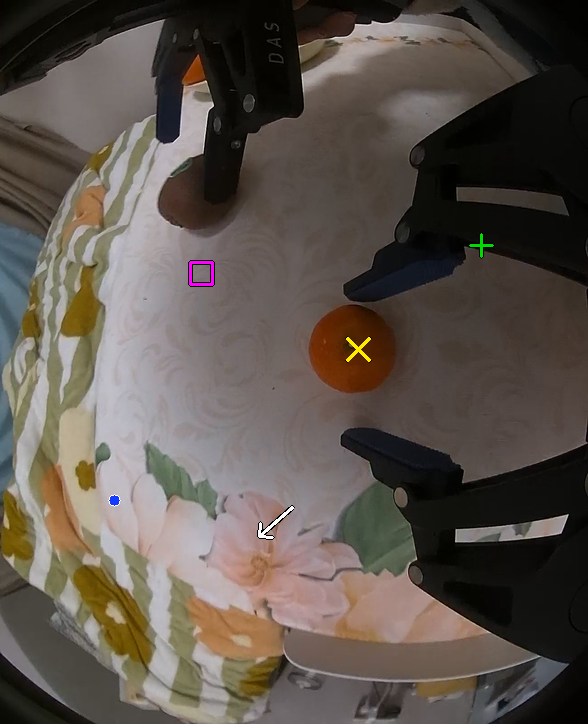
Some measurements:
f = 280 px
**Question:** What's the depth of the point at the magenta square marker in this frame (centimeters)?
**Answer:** 17.1

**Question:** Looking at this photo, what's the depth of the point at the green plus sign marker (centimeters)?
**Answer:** 4.7

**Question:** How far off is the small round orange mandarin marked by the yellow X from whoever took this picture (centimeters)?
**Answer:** 10.1

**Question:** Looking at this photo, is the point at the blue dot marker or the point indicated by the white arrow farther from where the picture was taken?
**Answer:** point at the blue dot marker

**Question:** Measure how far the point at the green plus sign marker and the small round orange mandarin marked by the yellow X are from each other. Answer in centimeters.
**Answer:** 6.1

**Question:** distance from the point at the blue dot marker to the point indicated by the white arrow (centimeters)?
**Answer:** 14.0

